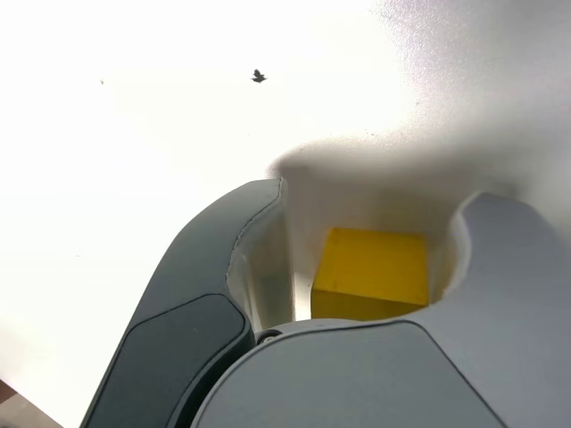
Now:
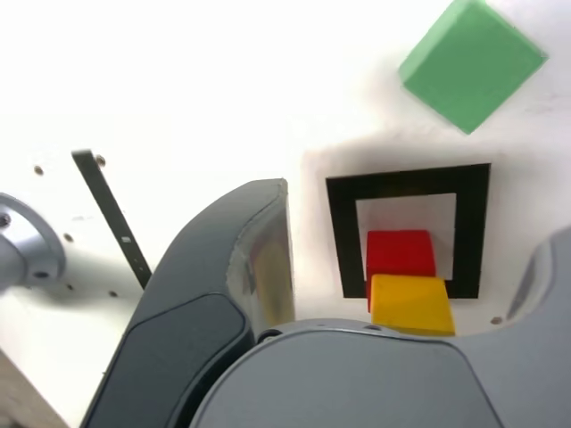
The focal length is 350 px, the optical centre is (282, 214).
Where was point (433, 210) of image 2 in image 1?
out of view
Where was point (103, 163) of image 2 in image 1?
hidden
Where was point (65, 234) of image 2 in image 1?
out of view
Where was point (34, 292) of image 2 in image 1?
out of view
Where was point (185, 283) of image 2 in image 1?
on the gripper
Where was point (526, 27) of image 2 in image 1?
out of view
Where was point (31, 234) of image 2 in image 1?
out of view
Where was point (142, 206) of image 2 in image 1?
out of view
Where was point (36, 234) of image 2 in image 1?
out of view
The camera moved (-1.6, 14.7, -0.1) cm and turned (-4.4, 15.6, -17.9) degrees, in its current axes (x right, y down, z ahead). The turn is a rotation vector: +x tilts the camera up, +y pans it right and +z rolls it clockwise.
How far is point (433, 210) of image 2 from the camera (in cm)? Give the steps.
Same point in image 1: out of view, so can't triangulate
Depth ≈ 22.4 cm
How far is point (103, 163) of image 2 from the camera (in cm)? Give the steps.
Same point in image 1: hidden, so can't triangulate
Depth ≈ 26.3 cm
